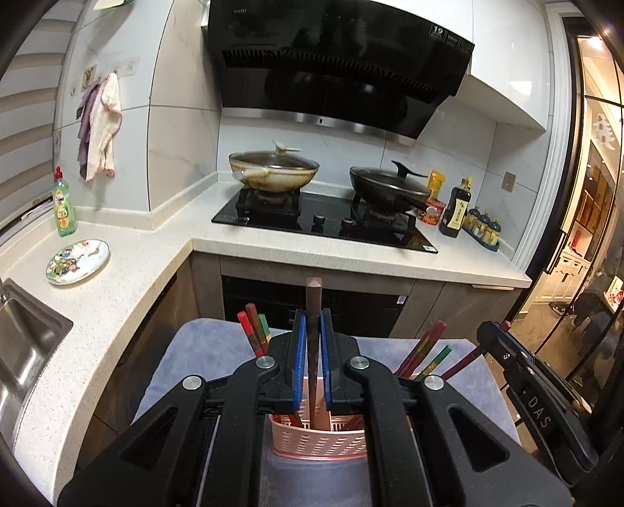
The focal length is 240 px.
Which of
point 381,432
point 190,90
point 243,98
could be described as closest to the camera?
point 381,432

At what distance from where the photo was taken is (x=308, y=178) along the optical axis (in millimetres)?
784

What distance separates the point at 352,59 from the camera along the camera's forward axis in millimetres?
590

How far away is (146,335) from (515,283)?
1.228 metres

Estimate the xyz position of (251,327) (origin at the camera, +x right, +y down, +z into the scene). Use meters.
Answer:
(-0.053, 0.064, 0.197)

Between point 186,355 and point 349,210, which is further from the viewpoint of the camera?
point 349,210

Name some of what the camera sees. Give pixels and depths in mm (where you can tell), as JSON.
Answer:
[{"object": "green soap bottle", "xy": [64, 205]}, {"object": "patterned plate", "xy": [78, 261]}, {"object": "grey mat", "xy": [195, 351], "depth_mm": 377}, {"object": "white counter", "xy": [117, 281], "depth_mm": 382}, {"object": "sink", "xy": [23, 343]}, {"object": "brown chopstick", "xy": [313, 296]}]

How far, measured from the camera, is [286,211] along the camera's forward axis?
82.0 centimetres

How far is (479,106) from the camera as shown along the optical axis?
2.675ft

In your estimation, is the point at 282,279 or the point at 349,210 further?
the point at 349,210

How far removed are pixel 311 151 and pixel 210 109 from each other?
501 mm

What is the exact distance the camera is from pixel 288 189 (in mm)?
769

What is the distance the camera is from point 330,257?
2.085 feet

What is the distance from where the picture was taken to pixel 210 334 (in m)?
0.421

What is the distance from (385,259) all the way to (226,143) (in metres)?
0.898

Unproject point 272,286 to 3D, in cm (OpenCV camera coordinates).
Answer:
(-11.8, 10.0, 69.8)

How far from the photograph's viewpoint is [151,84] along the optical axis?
1.276ft

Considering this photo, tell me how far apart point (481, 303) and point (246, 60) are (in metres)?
1.298
